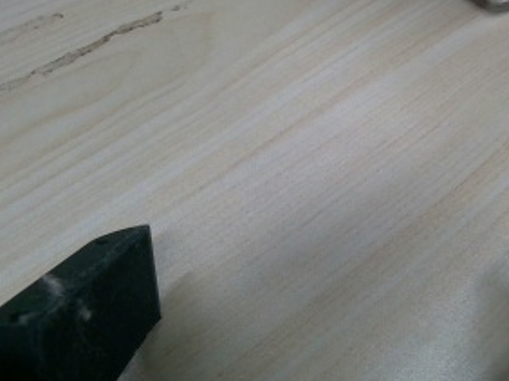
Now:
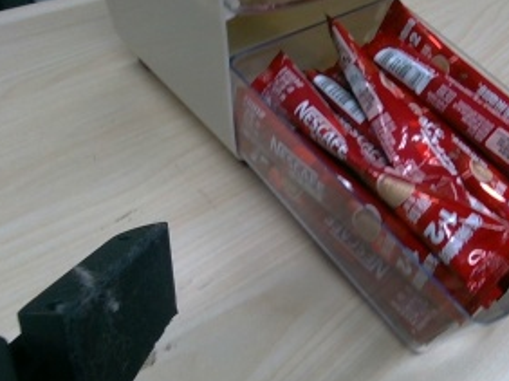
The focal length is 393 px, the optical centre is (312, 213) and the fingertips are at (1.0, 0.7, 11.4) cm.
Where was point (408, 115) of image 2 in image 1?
out of view
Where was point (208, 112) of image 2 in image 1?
out of view
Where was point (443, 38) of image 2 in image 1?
out of view
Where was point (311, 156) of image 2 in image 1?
out of view
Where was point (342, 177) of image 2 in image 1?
out of view
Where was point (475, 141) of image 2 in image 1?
out of view
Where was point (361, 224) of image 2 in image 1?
out of view
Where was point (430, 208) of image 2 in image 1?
out of view
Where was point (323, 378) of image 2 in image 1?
[373, 33]
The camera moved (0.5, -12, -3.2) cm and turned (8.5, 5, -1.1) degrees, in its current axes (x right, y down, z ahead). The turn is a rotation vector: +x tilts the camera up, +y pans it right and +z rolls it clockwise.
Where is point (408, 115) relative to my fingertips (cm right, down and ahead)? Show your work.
Same point in image 1: out of view, so can't triangulate
Estimated depth ≈ 18.1 cm
Right of the camera = (x − centre x) × depth / focal length = (408 − 312) × 18.1 / 393 = 4.4 cm
Down from the camera = (y − centre y) × depth / focal length = (115 − 213) × 18.1 / 393 = -4.5 cm
From the fingertips = (right, down, depth) − fingertips = (4.4, -4.5, 18.1) − (1.0, 0.7, 11.4) = (3.4, -5.2, 6.7) cm
Between the fingers? no
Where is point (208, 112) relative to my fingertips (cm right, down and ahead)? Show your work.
Same point in image 1: out of view, so can't triangulate
Estimated depth ≈ 22.8 cm
Right of the camera = (x − centre x) × depth / focal length = (208 − 312) × 22.8 / 393 = -6.0 cm
Down from the camera = (y − centre y) × depth / focal length = (112 − 213) × 22.8 / 393 = -5.9 cm
From the fingertips = (right, down, depth) − fingertips = (-6.0, -5.9, 22.8) − (1.0, 0.7, 11.4) = (-7.0, -6.6, 11.4) cm
Between the fingers? no
